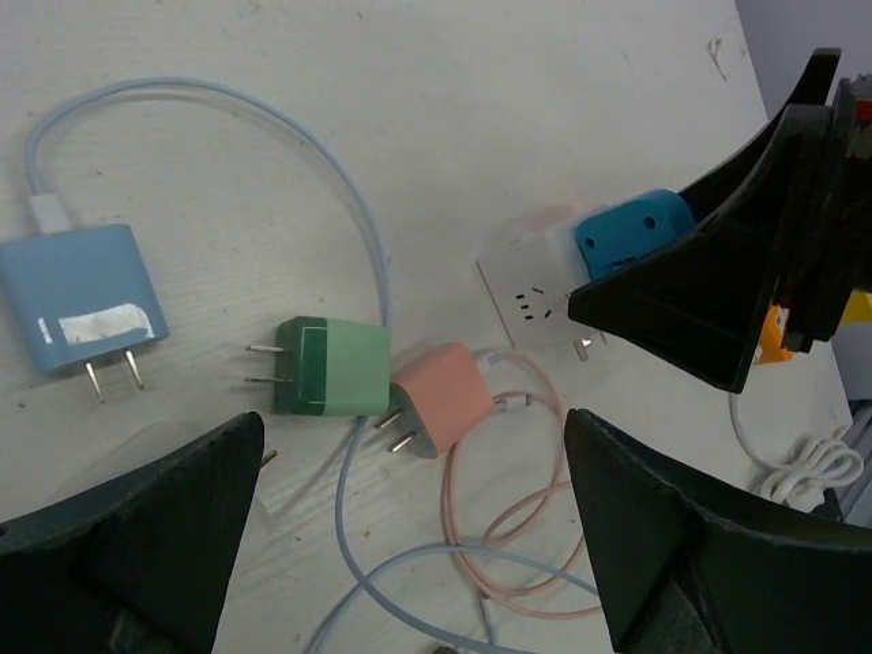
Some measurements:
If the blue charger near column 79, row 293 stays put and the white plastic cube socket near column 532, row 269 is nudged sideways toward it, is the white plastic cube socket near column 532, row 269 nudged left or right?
left

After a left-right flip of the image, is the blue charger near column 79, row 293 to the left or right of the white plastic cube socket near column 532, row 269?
right

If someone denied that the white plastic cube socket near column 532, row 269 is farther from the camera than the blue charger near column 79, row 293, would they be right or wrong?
wrong

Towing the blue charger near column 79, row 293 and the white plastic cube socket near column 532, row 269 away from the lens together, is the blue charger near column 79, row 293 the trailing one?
yes

